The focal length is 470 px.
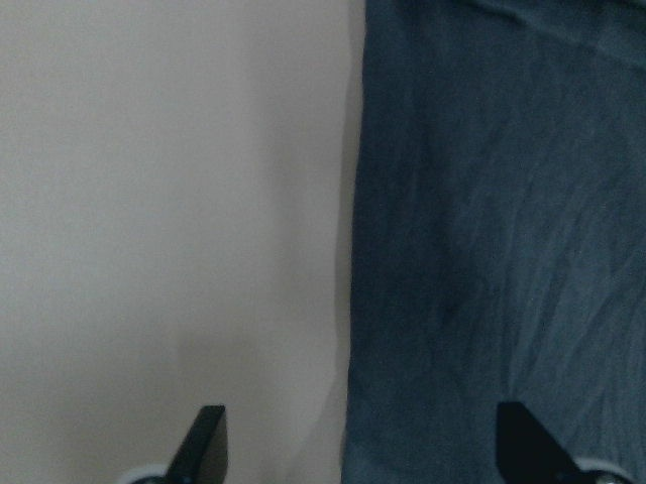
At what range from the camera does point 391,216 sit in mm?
235

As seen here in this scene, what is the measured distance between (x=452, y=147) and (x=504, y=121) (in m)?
0.033

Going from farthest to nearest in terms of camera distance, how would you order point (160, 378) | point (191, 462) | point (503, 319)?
point (503, 319) → point (160, 378) → point (191, 462)

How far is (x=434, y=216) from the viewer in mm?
235

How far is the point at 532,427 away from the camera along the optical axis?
0.403 feet

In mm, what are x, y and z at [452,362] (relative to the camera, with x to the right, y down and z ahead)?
(65, 59, 236)

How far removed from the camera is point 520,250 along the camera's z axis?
244 millimetres

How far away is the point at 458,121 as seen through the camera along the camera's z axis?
0.236 m

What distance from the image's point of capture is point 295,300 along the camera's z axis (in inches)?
8.91

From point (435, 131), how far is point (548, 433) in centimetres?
15.7

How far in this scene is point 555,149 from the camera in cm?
25.0

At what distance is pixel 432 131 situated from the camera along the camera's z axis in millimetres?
235

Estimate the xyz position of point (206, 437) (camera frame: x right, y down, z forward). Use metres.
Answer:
(-0.029, 0.048, 0.117)

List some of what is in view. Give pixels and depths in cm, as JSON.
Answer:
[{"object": "clothes", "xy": [505, 251], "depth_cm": 24.1}]

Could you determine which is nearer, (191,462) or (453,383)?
(191,462)

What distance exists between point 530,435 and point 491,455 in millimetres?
135

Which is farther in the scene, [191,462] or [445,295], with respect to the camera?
[445,295]
